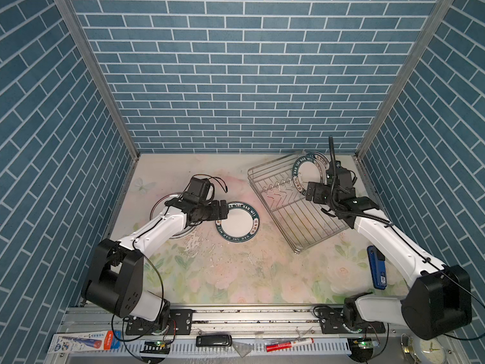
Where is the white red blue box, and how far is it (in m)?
(107, 337), 0.710 m
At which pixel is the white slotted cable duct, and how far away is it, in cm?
(333, 346), 71.9 cm
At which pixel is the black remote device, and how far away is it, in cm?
(210, 339), 73.8 cm
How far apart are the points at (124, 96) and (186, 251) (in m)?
0.700
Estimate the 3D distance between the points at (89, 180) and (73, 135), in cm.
17.7
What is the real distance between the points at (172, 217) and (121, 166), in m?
0.711
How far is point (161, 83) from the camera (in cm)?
96.7
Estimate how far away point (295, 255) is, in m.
0.891
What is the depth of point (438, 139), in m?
0.783
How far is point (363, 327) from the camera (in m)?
0.690
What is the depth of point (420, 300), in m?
0.421
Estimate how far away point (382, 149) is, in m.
1.094
